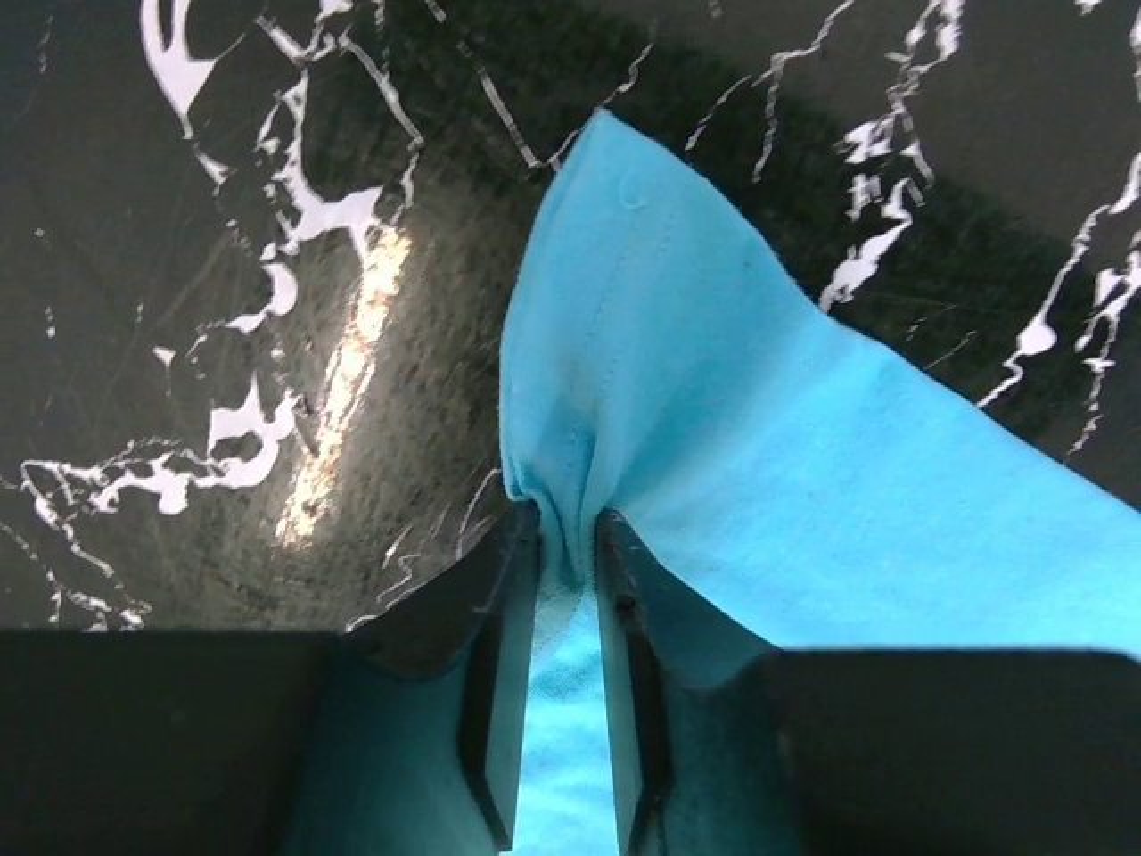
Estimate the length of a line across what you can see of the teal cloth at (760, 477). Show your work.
Physical span ~ 11.8 cm
Edge pixels: (506, 487), (1060, 466)
Span in pixels = sqrt((1060 - 506)**2 + (487 - 466)**2) = 554 px
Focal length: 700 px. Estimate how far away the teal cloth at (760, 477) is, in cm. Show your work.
Distance from the camera = focal length * physical span / span in pixels = 700 * 11.8 / 554 = 14.9 cm
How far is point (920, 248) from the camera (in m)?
0.131
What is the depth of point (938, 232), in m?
0.130
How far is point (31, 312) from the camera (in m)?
0.135
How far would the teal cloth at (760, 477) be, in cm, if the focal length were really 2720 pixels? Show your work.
Distance from the camera = focal length * physical span / span in pixels = 2720 * 11.8 / 554 = 57.9 cm
